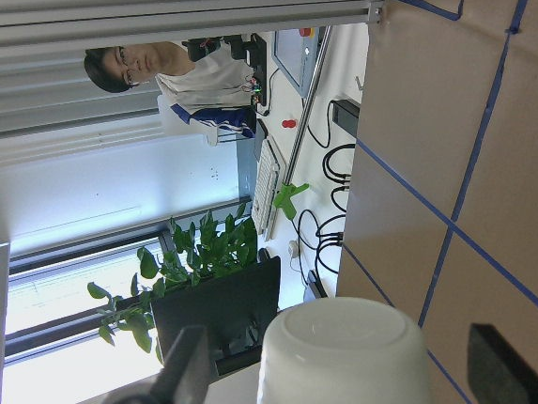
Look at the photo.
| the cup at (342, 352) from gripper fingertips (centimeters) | 2.8 |
